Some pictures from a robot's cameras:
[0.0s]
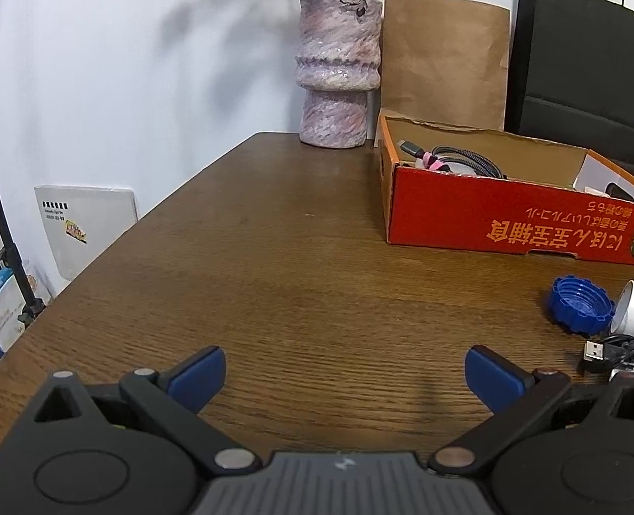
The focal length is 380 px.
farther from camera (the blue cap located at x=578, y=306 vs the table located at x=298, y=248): The table.
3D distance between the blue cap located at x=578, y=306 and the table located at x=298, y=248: 22.4cm.
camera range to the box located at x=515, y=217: 28.2cm.
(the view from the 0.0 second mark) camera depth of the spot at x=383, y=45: 52.3cm.
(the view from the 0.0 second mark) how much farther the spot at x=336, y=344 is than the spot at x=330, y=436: 5.2cm.
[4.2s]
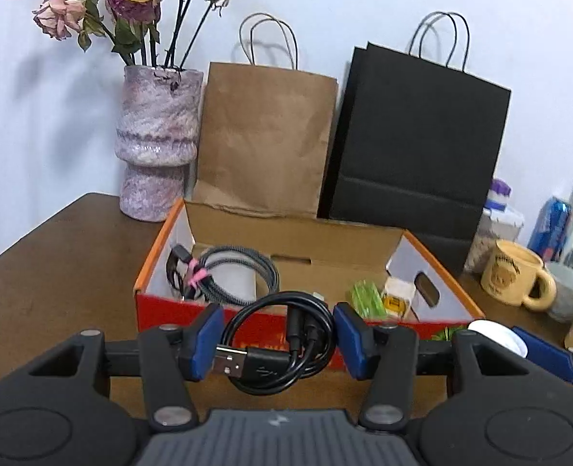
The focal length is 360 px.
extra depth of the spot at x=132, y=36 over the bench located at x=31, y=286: 10.0cm.
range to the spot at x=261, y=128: 53.0cm.
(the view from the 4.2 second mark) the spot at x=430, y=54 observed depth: 53.6cm.
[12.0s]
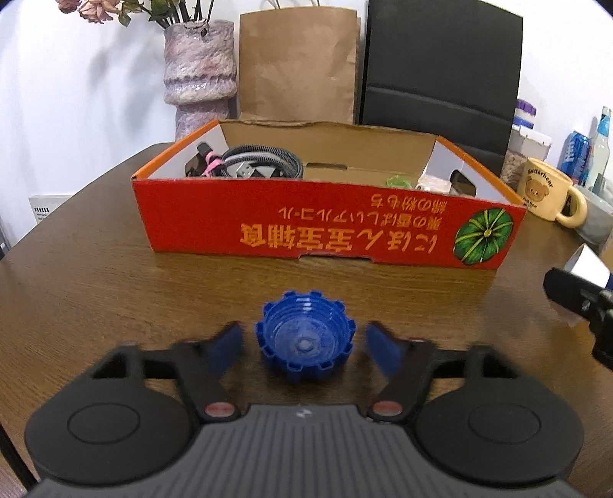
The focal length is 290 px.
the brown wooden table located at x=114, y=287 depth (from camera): 19.0cm.
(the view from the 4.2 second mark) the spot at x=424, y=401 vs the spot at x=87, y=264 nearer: The spot at x=424, y=401.
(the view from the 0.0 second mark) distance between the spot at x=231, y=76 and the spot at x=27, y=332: 58.4cm.
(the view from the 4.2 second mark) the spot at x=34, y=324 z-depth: 27.9cm.
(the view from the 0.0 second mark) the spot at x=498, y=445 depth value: 6.0cm.
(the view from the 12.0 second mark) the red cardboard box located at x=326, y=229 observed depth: 20.6cm.
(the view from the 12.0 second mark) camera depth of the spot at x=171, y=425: 5.0cm.
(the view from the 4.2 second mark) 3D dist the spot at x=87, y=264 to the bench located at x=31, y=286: 8.2cm.
